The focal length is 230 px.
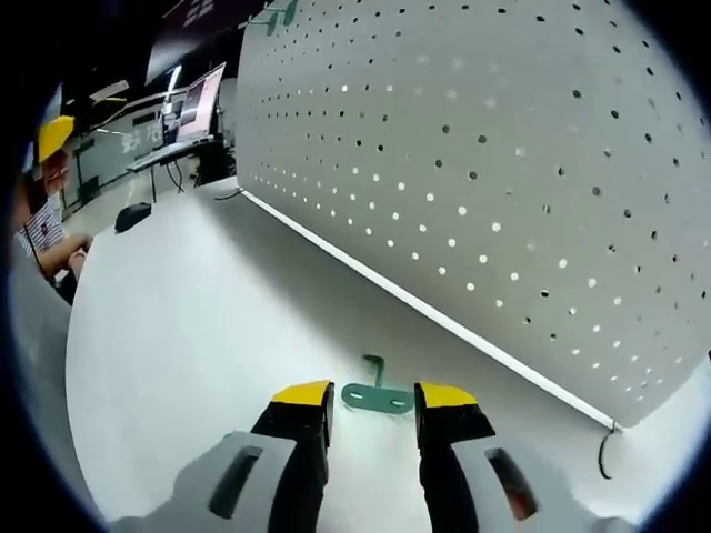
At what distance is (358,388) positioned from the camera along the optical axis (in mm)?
132

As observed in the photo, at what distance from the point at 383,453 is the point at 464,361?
3.83 inches

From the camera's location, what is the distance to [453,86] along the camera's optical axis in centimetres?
10.8

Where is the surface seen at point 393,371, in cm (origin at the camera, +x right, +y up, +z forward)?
(1.7, -7.1, 15.8)

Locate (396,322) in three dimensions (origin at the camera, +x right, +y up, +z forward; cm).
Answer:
(2.3, -4.2, 19.6)

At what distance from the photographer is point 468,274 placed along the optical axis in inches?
6.43

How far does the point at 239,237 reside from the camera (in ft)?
0.909

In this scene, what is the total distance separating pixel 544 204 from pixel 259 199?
393mm

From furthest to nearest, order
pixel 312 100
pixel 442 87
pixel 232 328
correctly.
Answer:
pixel 312 100 → pixel 232 328 → pixel 442 87

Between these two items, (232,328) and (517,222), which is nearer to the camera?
(517,222)

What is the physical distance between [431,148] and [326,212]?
0.139 meters

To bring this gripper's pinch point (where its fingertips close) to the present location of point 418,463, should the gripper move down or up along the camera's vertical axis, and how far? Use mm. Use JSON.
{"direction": "down", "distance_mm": 58}

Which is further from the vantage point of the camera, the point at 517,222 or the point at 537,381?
the point at 537,381

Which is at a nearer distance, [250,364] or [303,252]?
[250,364]

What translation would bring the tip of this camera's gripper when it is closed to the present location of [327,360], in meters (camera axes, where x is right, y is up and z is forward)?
(-0.042, -0.008, 0.032)

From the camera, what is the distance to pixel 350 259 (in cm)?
25.3

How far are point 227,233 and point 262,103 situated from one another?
0.198 m

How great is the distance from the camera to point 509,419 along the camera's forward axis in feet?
0.410

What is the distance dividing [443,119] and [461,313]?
147 millimetres

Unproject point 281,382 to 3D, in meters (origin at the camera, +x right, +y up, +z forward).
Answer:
(-0.059, -0.074, 0.139)

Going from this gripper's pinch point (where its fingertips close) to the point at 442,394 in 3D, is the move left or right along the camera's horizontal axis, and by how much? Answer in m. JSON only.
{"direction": "right", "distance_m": 0.019}

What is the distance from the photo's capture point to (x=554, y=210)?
0.336ft

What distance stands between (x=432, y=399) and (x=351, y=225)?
17.8 centimetres

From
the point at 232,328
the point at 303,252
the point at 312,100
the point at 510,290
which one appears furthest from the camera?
the point at 303,252

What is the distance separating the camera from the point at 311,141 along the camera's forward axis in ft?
0.706

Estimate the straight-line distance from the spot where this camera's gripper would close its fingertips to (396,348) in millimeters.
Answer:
48

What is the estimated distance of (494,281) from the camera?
0.149 meters
